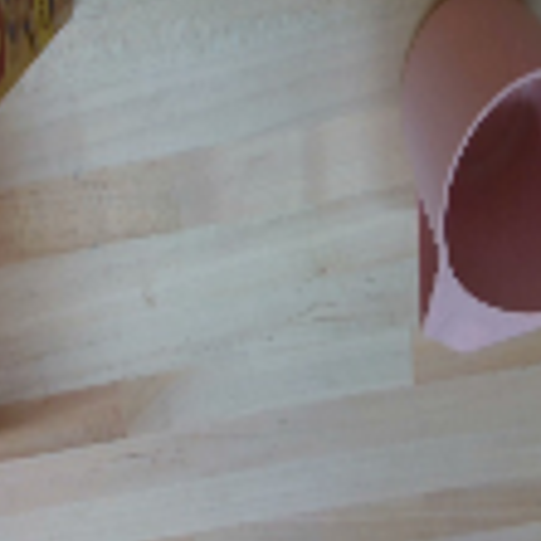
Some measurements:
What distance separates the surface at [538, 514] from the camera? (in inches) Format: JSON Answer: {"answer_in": 17.4}
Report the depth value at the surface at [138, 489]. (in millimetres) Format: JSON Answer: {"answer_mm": 438}
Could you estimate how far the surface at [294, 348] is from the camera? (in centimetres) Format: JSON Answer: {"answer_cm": 39.7}
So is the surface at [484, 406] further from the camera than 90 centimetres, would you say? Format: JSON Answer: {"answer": false}
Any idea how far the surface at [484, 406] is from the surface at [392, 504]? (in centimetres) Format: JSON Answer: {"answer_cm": 8.7}
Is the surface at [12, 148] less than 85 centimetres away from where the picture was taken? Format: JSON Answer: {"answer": true}
